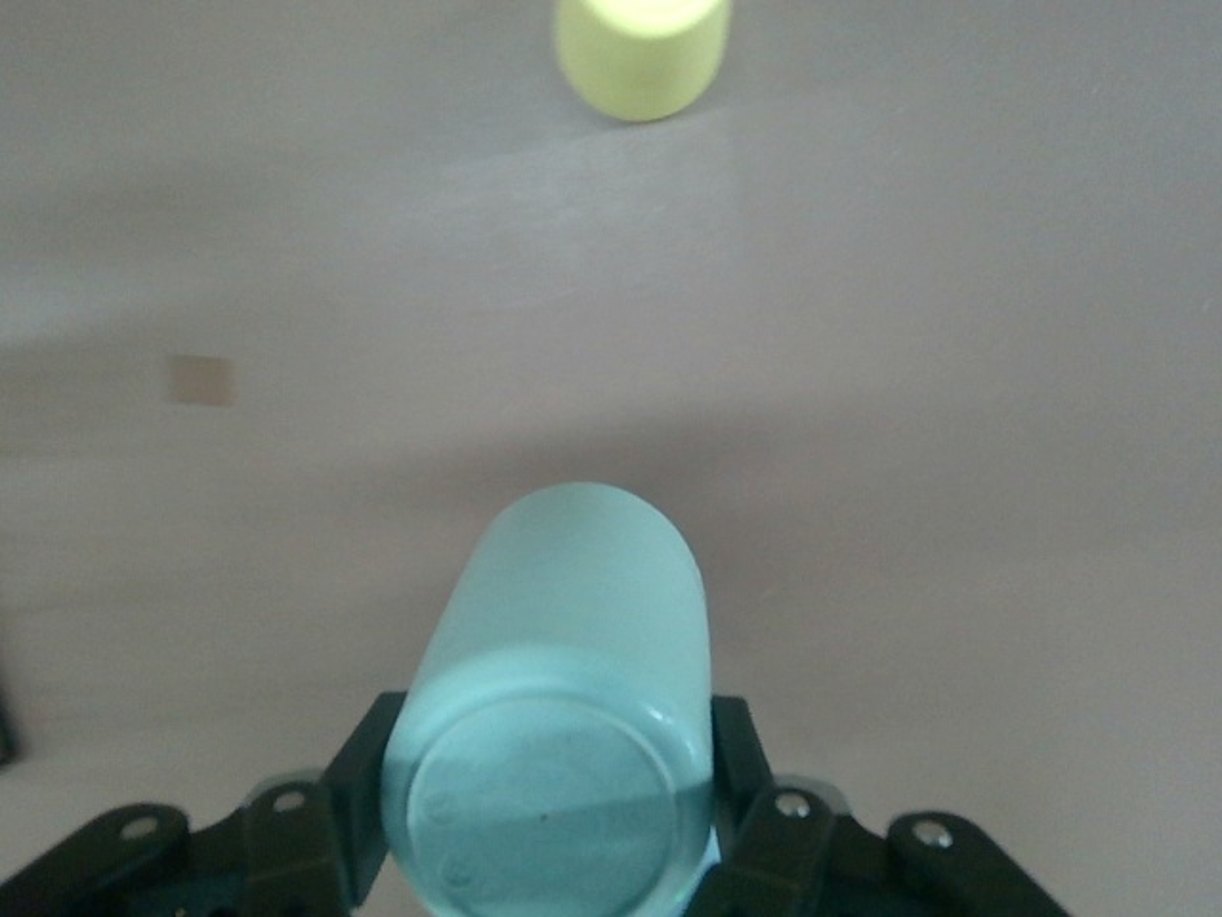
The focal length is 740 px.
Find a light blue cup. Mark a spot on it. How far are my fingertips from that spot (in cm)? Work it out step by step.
Where the fingertips would meet: at (567, 730), depth ≈ 16.4 cm
Light blue cup: at (548, 763), depth ≈ 11.4 cm
Forward = object depth − fingertip depth = 11.4 − 16.4 = -5.0 cm
Right of the fingertips ≈ 0.0 cm
Down from the fingertips ≈ -1.3 cm
Total distance = √(forward² + right² + down²) = √((-5.0)² + 0.0² + (-1.3)²) = 5.2 cm
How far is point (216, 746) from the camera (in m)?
0.395
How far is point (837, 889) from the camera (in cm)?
10.3
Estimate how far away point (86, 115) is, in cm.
32.9
